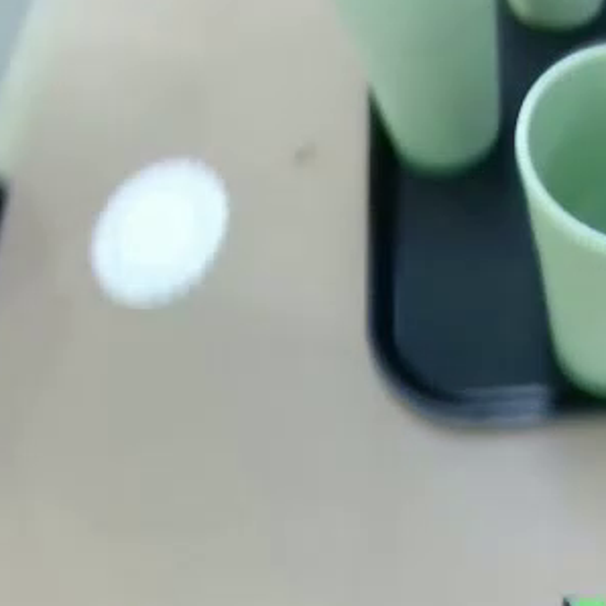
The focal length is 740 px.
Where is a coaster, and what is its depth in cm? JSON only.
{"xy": [157, 232], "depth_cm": 47.1}
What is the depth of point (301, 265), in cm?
43.0
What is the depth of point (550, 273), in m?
0.271
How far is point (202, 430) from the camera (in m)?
0.417
